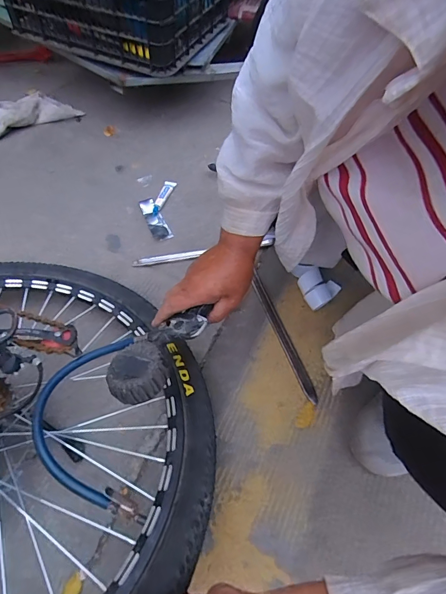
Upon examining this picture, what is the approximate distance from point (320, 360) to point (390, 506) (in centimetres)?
20.0

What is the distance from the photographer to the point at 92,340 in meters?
0.56

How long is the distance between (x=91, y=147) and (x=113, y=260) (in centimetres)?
36.6

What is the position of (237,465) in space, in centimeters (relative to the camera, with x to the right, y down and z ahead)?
(1.6, 22.7, 53.6)

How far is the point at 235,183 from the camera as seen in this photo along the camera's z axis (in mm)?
410

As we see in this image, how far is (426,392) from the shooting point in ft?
0.75

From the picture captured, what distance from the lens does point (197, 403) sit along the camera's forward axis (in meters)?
0.48

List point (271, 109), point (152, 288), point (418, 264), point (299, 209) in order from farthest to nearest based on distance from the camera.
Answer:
point (152, 288)
point (299, 209)
point (271, 109)
point (418, 264)

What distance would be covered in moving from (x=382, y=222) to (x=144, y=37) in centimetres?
70.6

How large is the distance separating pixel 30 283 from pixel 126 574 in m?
0.44

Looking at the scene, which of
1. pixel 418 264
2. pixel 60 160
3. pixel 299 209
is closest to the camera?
pixel 418 264

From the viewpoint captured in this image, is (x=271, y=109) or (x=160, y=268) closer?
(x=271, y=109)

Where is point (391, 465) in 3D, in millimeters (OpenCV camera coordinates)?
(216, 216, 535)

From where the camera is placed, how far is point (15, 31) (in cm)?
75.7

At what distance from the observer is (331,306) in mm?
677

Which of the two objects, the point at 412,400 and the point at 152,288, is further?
the point at 152,288

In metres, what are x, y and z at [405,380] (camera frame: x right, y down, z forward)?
(0.107, 0.047, 0.239)

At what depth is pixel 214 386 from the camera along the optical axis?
58.2 centimetres

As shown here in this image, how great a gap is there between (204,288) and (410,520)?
1.294 ft

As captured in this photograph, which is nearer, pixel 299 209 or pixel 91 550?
pixel 299 209

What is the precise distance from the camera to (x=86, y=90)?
1001mm

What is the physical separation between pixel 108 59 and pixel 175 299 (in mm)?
676

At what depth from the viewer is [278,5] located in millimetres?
277
